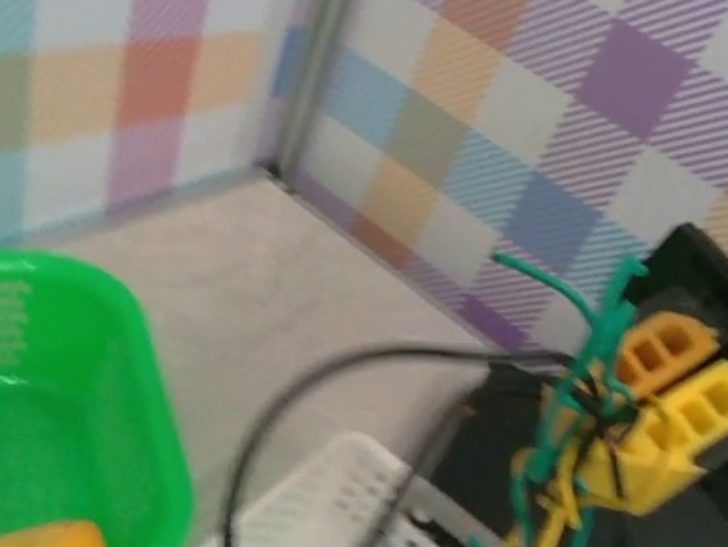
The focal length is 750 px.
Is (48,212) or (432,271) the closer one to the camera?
(48,212)

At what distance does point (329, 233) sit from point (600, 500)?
0.65 metres

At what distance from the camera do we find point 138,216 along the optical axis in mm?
781

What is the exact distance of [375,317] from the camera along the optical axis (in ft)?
2.51

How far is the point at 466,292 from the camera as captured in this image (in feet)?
2.90

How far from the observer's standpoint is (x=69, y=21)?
24.52 inches

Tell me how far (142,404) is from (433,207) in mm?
483

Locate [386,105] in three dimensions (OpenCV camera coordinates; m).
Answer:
(0.028, -0.195, 0.869)

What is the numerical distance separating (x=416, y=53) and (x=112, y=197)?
0.36 meters

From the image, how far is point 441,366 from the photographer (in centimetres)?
73.8

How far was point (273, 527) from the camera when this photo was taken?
0.49 m

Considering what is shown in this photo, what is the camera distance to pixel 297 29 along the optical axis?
853mm

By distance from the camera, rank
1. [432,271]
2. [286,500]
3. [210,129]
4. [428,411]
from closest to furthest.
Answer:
[286,500]
[428,411]
[210,129]
[432,271]

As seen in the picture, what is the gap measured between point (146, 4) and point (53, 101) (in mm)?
115

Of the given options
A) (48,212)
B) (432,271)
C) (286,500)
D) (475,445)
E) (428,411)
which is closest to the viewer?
(286,500)

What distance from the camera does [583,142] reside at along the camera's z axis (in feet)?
2.44

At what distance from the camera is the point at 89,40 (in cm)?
65.0

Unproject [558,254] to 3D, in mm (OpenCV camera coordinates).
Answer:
(214, -21, 798)

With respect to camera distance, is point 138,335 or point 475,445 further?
point 475,445

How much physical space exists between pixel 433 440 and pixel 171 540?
27.1 cm

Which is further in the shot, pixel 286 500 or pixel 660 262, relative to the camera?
pixel 286 500

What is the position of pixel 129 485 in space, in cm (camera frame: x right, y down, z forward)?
(-14.3, 13.0, 47.1)

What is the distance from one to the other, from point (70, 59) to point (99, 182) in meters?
0.14
